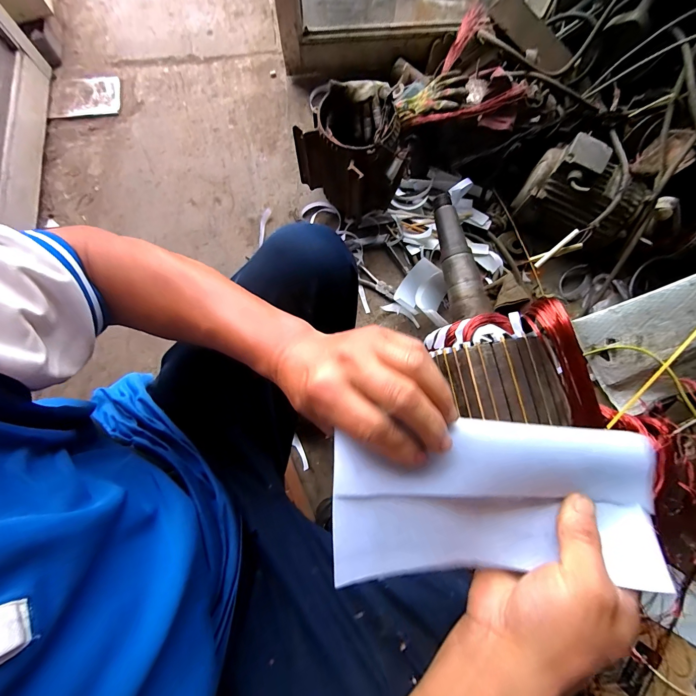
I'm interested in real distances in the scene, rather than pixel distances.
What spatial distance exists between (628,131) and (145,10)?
146.0 centimetres

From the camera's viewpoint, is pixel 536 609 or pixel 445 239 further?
pixel 445 239

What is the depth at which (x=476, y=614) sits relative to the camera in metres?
0.223

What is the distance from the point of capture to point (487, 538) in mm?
236

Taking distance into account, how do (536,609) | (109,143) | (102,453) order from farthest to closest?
(109,143) → (102,453) → (536,609)

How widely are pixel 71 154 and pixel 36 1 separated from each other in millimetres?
434

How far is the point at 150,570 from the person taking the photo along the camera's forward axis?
10.88 inches

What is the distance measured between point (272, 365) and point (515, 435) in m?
0.191

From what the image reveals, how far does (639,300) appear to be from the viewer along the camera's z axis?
0.714 meters

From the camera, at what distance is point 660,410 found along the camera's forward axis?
2.393ft

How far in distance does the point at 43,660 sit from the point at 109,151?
3.867 ft

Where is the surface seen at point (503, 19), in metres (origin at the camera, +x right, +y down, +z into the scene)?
(0.371, -0.781, 0.782)

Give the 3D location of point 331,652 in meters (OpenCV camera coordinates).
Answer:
(-0.016, 0.285, 0.306)

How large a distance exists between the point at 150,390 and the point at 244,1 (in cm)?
129.1

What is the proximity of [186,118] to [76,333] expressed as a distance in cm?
98.5

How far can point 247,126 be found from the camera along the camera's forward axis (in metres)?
0.952

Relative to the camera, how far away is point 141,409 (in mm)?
429

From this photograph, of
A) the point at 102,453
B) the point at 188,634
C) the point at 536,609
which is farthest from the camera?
the point at 102,453

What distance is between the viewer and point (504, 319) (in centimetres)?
61.1

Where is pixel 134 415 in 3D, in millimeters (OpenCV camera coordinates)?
(-277, 87, 426)

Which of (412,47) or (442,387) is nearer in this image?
(442,387)

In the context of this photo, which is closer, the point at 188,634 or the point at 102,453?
the point at 188,634

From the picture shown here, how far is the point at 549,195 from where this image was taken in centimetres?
76.8
